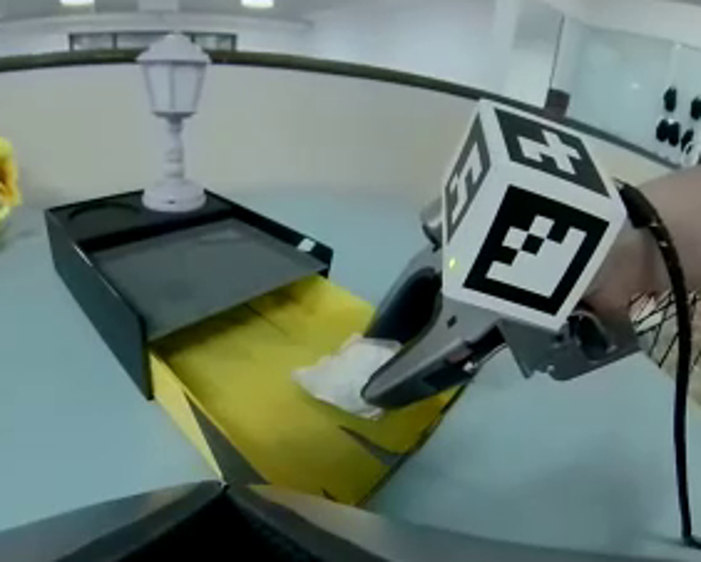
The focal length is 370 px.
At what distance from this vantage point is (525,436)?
1.078 ft

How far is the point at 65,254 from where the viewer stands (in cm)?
29.4

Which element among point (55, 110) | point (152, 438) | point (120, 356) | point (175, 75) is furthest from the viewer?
point (55, 110)

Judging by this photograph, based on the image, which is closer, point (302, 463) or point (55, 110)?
point (302, 463)

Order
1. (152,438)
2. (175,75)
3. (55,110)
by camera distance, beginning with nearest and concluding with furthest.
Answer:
(152,438) < (175,75) < (55,110)

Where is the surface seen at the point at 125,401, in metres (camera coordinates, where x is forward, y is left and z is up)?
(0.238, 0.165, -0.094)

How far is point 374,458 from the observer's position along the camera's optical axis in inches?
10.35

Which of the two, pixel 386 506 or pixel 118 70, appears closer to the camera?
pixel 386 506

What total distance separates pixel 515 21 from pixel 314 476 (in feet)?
17.809

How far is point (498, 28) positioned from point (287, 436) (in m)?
5.034

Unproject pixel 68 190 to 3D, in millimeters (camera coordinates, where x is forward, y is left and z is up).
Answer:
(559, 515, 185)

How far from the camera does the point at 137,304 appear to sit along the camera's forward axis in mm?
253

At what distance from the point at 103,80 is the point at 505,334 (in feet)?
2.268

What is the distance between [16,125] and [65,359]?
526 millimetres

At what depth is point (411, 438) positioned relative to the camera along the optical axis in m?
0.288

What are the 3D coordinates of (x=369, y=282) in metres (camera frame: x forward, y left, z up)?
(0.495, -0.024, -0.001)

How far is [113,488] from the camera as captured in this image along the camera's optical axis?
0.595 ft

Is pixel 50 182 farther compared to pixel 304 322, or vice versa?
pixel 50 182

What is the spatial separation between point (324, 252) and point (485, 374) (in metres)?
0.204

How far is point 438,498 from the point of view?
0.252 meters

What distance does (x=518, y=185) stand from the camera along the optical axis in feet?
0.502

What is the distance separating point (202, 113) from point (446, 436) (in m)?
0.647

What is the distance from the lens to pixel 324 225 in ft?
2.091
